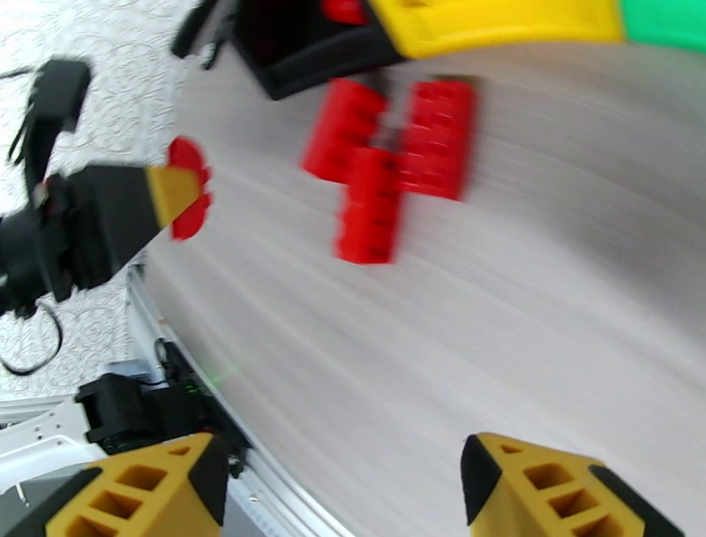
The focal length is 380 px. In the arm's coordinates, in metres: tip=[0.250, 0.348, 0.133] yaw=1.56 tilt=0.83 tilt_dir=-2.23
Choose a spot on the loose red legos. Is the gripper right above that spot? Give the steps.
Loose red legos: pixel (379, 159)
Spot straight below the gripper: (505, 361)
Error right in the picture: about -0.058 m
Error up in the picture: about 0.106 m
Picture right, in the arm's axes = (cos(yaw), sin(yaw)) = (cos(1.56), sin(1.56)) = (0.011, 1.000)
Picture up, in the arm's axes = (-sin(yaw), cos(yaw)) = (-1.000, 0.011)
Move = error right * picture right + error up * picture up = -0.058 * (0.011, 1.000) + 0.106 * (-1.000, 0.011) = (-0.107, -0.057) m
Target = tip + move = (0.250, 0.348) + (-0.107, -0.057) = (0.143, 0.291) m
Length of the move = sqrt((-0.107)^2 + (-0.057)^2) = 0.121 m
Lined up (within 0.02 m)? 0.121 >= 0.02, so no
